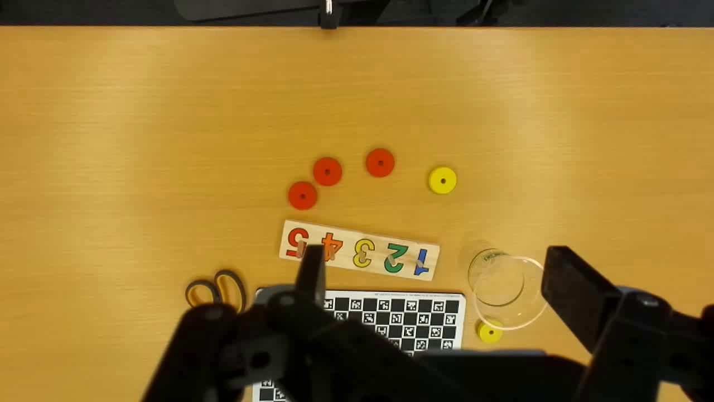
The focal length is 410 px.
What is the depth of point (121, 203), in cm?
52.3
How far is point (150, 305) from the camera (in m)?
0.56
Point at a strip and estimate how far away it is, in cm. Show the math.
Location: (346, 252)
Edge pixels: (281, 238), (436, 264)
Span in pixels = √((436 - 281)² + (264 - 238)²) = 157 px
Physical span ≈ 21.5 cm
Distance from the camera = focal length · physical span / span in pixels = 410 · 21.5 / 157 = 56.1 cm
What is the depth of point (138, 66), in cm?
48.6
